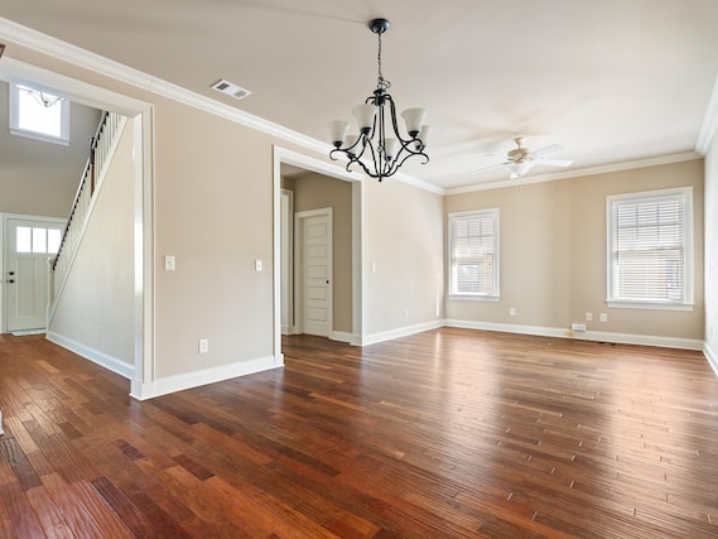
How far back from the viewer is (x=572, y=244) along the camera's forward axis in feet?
20.9

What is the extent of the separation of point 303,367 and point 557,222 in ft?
15.8

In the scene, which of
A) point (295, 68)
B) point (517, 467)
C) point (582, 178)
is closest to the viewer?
point (517, 467)

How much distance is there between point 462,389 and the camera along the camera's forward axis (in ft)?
11.8

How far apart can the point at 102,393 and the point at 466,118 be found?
14.5ft

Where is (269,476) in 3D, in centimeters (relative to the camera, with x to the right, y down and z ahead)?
(-47, 108, 203)

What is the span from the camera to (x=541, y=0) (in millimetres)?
2355

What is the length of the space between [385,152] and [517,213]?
4.44m

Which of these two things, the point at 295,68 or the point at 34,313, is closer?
the point at 295,68

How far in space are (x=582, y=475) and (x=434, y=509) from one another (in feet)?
2.90

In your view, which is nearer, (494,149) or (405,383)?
(405,383)

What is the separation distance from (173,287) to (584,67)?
391 cm

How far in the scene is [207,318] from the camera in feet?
12.3

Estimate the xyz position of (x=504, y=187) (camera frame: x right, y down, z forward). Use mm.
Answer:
(2580, -1463, 7025)

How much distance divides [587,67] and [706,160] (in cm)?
340

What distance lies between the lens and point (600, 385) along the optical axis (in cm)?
373

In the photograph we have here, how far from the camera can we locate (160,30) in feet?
8.60

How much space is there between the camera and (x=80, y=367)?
14.0 ft

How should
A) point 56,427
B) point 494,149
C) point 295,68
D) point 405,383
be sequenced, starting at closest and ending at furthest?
1. point 56,427
2. point 295,68
3. point 405,383
4. point 494,149

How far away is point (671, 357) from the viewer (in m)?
4.93

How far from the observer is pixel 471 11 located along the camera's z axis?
2.45 m

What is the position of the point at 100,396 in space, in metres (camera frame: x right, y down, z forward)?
(-2.23, 1.10, 3.30)

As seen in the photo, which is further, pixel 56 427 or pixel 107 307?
pixel 107 307
